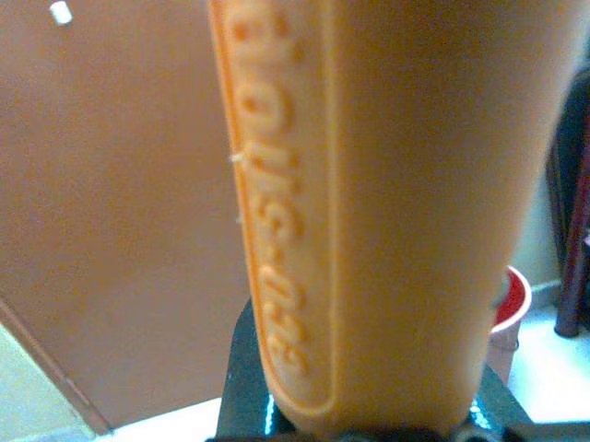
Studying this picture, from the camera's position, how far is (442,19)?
0.04 meters

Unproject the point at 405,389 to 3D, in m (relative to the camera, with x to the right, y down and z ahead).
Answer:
(0.017, 0.028, 0.061)

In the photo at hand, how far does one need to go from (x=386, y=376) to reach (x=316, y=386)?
0.01 metres

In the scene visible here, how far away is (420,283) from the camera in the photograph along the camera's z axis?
5.3cm

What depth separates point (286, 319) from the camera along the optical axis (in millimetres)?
63

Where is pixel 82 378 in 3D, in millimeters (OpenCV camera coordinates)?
(-552, 403, 949)

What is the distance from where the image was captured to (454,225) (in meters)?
0.05

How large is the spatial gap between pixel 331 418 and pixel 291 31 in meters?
0.06

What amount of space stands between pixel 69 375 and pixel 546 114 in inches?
45.37

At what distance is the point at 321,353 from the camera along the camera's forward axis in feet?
0.20

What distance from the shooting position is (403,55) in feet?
0.14

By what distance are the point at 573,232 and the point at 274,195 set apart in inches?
37.23

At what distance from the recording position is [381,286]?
2.12 inches

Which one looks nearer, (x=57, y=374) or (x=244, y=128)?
(x=244, y=128)

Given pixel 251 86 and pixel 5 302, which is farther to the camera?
pixel 5 302

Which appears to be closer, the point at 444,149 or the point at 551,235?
the point at 444,149

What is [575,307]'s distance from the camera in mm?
859
